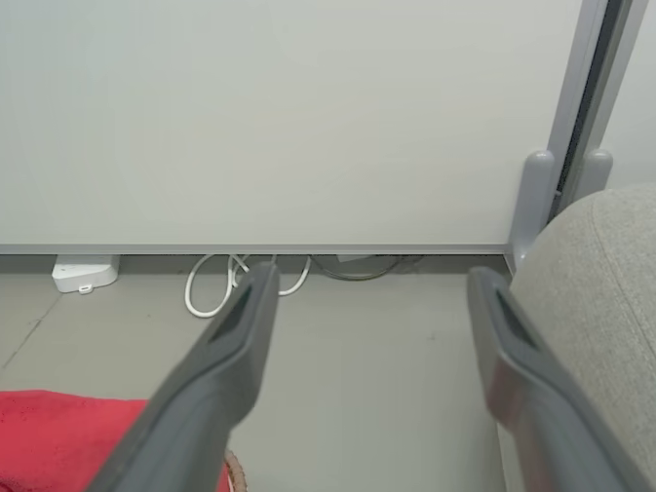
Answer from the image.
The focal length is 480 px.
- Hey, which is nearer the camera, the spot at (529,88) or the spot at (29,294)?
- Between the spot at (529,88) and the spot at (29,294), the one more in the foreground is the spot at (529,88).
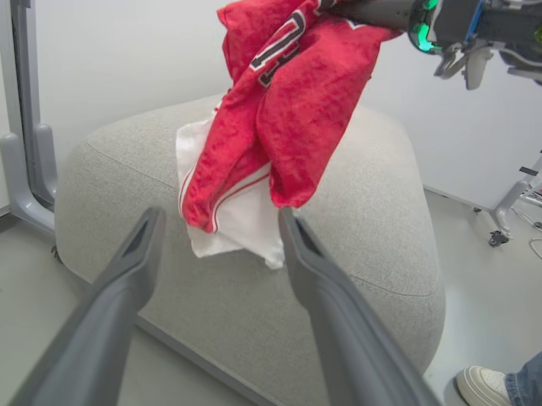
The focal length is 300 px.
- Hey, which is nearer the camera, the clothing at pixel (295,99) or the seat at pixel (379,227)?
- Between the clothing at pixel (295,99) and the seat at pixel (379,227), the one more in the foreground is the clothing.
